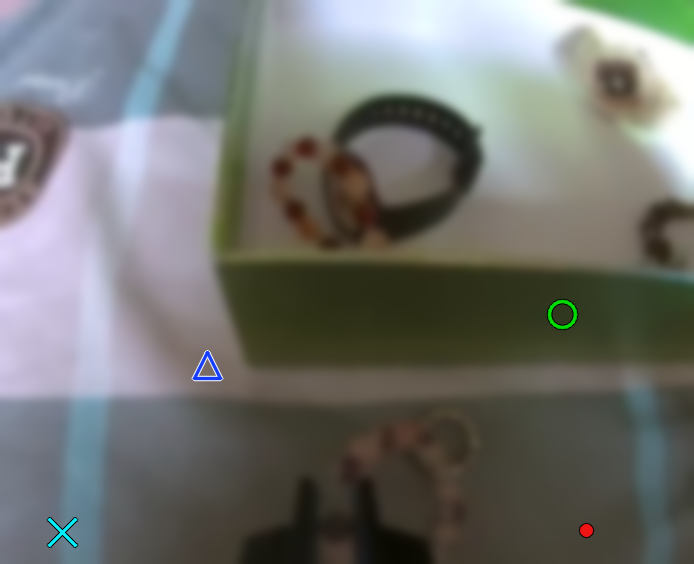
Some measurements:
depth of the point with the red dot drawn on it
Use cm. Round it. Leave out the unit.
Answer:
15
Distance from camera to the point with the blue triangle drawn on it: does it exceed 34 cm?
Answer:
Nope.
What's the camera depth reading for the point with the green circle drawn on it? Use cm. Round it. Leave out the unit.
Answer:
13
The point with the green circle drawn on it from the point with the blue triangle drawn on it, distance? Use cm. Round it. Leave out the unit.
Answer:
11
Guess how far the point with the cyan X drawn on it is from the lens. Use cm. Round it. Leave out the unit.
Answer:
13
